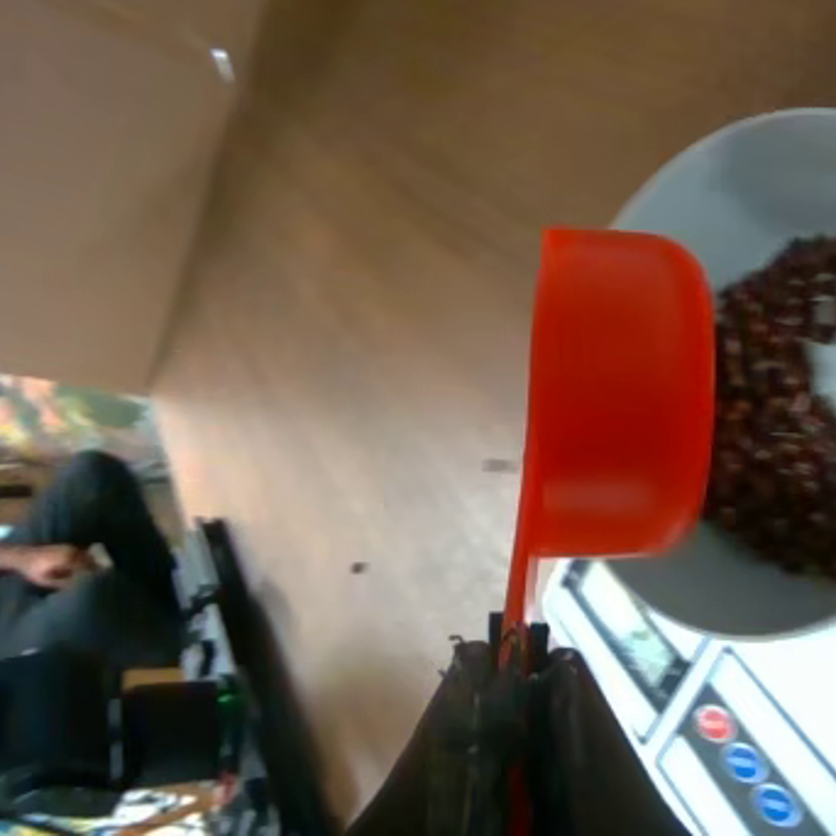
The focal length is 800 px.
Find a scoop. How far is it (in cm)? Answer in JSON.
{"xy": [619, 436], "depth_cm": 10.7}
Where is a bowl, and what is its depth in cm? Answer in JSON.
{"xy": [803, 172], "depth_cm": 19.8}
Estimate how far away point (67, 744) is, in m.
0.421
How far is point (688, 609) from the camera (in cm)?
18.6
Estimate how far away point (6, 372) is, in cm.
88.8
